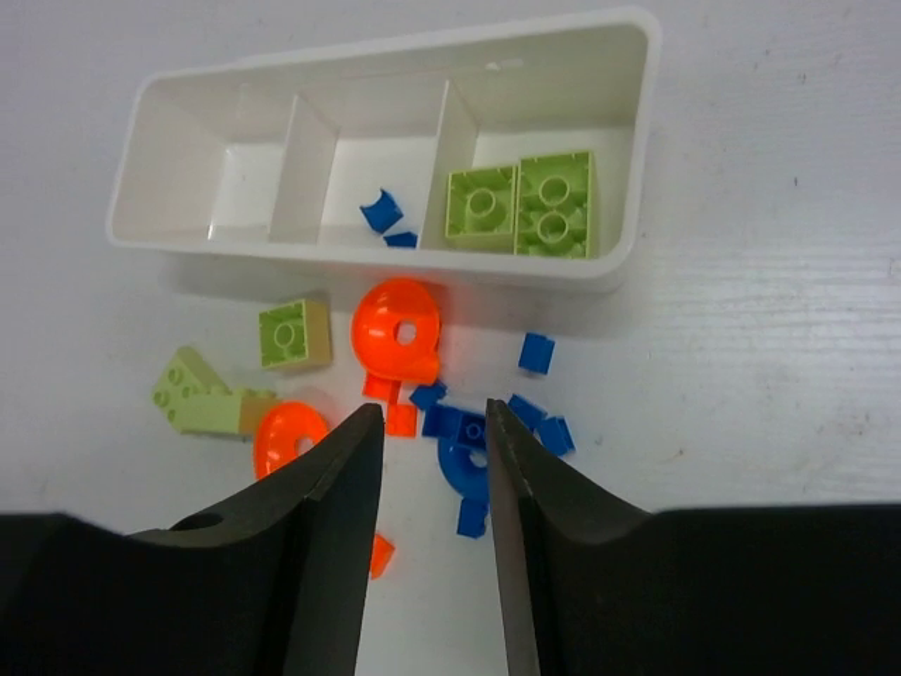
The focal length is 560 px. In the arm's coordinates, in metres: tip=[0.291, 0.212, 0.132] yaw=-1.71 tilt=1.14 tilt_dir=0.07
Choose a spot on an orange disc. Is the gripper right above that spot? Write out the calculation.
Orange disc: pixel (292, 423)
Going straight down, the gripper lands at: (545, 435)
Gap right in the picture ≈ -0.129 m
Gap up in the picture ≈ 0.009 m
Picture right, in the arm's axes = (cos(yaw), sin(yaw)) = (cos(-1.71), sin(-1.71)) = (-0.139, -0.990)
Picture up, in the arm's axes = (-sin(yaw), cos(yaw)) = (0.990, -0.139)
Move = gap right · picture right + gap up · picture up = -0.129 · (-0.139, -0.990) + 0.009 · (0.990, -0.139) = (0.027, 0.126) m
Goal = tip + move = (0.291, 0.212) + (0.027, 0.126) = (0.318, 0.338) m
Length of the move = √(0.027² + 0.126²) = 0.129 m
Lined up (within 0.02 m)? 0.129 ≥ 0.02, so no
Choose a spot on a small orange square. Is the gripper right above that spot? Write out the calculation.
Small orange square: pixel (401, 414)
Going straight down, the gripper lands at: (545, 435)
Gap right in the picture ≈ -0.070 m
Gap up in the picture ≈ 0.012 m
Picture right, in the arm's axes = (cos(yaw), sin(yaw)) = (cos(-1.71), sin(-1.71)) = (-0.139, -0.990)
Picture up, in the arm's axes = (-sin(yaw), cos(yaw)) = (0.990, -0.139)
Move = gap right · picture right + gap up · picture up = -0.070 · (-0.139, -0.990) + 0.012 · (0.990, -0.139) = (0.022, 0.068) m
Goal = tip + move = (0.291, 0.212) + (0.022, 0.068) = (0.313, 0.280) m
Length of the move = √(0.022² + 0.068²) = 0.071 m
Lined up (within 0.02 m)? 0.071 ≥ 0.02, so no
